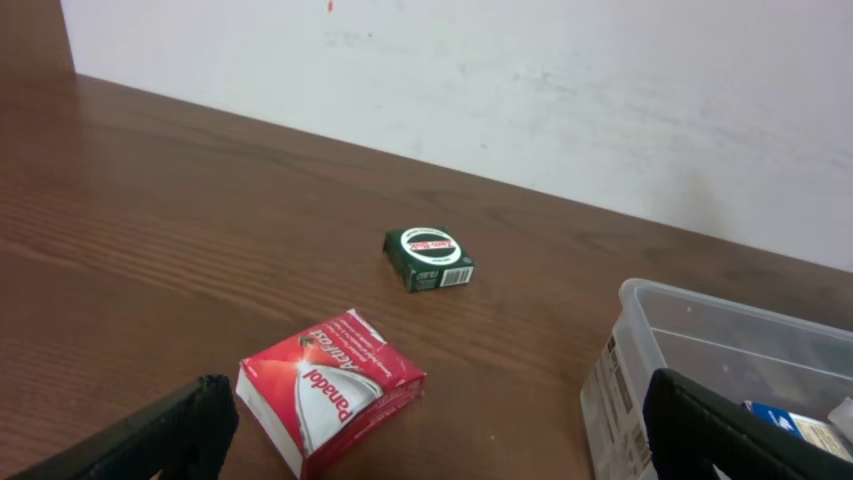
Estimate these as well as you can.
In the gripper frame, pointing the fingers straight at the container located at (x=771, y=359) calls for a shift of 23.6 cm to the right and 13.1 cm down.
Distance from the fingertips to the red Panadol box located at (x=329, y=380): 16.2 cm.
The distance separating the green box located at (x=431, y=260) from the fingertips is 28.0 cm.
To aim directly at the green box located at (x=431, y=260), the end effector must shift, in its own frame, down.
